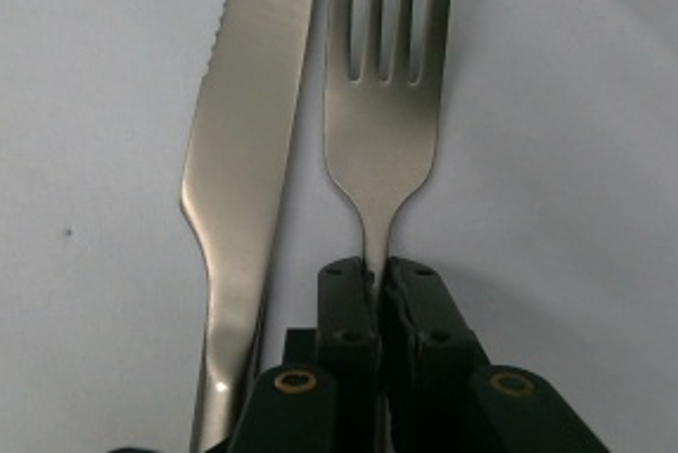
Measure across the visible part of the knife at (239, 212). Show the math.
Actual size ≈ 2.0 cm
Edges: (183, 204), (277, 219)
Size in pixels = √((277 - 183)² + (219 - 204)²) = 95 px
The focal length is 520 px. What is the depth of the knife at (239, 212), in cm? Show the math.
Distance = focal length × actual size / size in pixels = 520 × 2.0 / 95 = 10.9 cm
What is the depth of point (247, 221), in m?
0.107
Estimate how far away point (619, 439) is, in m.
0.106
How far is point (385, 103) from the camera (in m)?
0.086
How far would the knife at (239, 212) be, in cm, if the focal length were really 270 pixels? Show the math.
Distance = focal length × actual size / size in pixels = 270 × 2.0 / 95 = 5.7 cm
